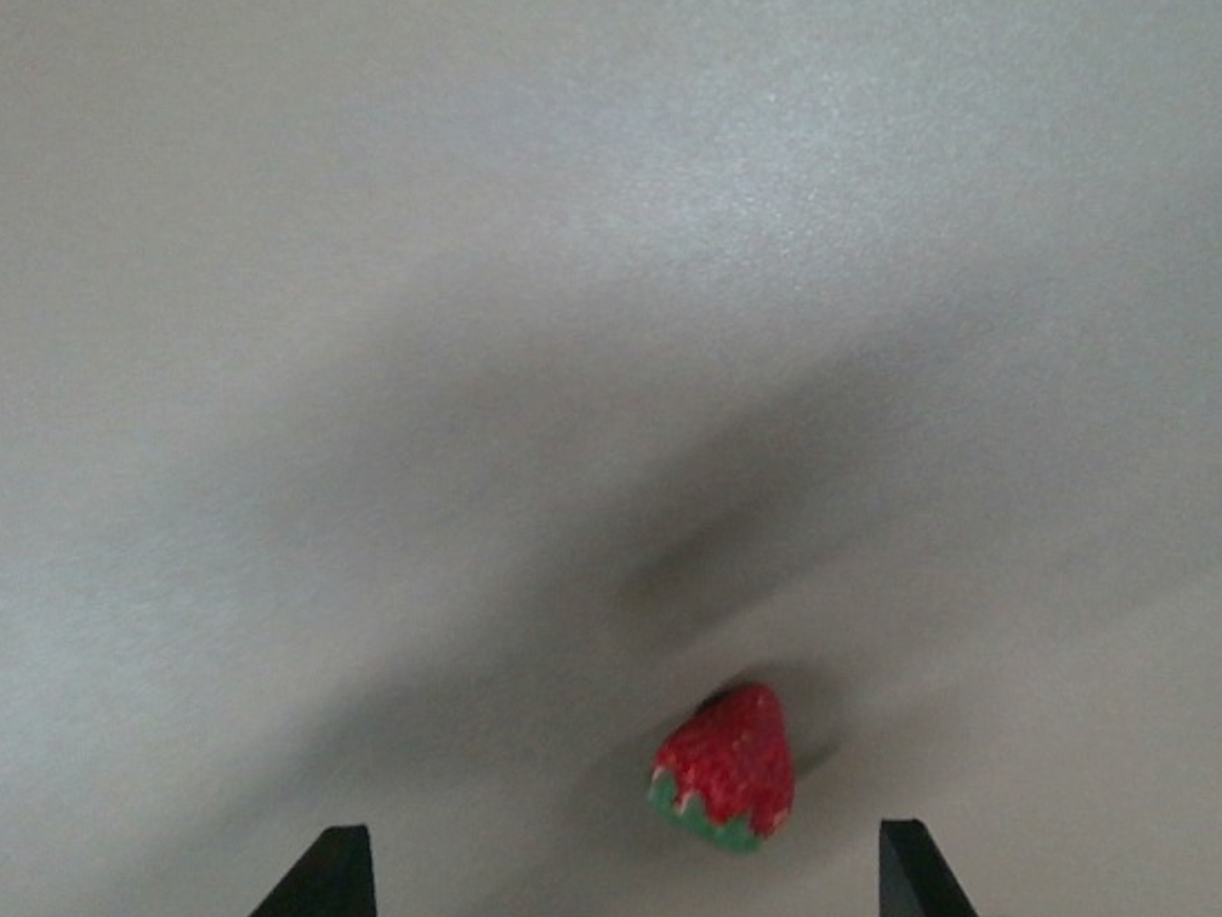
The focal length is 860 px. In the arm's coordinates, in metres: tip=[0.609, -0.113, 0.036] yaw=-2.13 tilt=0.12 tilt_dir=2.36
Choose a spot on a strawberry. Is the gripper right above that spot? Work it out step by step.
Strawberry: pixel (720, 782)
Spot straight below the gripper: (641, 734)
Error right in the image ~ 0.018 m
Error up in the image ~ 0.002 m
Image right, in the arm's axes = (cos(yaw), sin(yaw)) = (cos(-2.13), sin(-2.13)) = (-0.531, -0.848)
Image up, in the arm's axes = (-sin(yaw), cos(yaw)) = (0.848, -0.531)
Move = error right * image right + error up * image up = 0.018 * (-0.531, -0.848) + 0.002 * (0.848, -0.531) = (-0.008, -0.016) m
Target = tip + move = (0.609, -0.113) + (-0.008, -0.016) = (0.601, -0.129) m
Distance to move = sqrt((-0.008)**2 + (-0.016)**2) = 0.018 m
Lined up (within 0.02 m)? 0.018 < 0.02, so yes
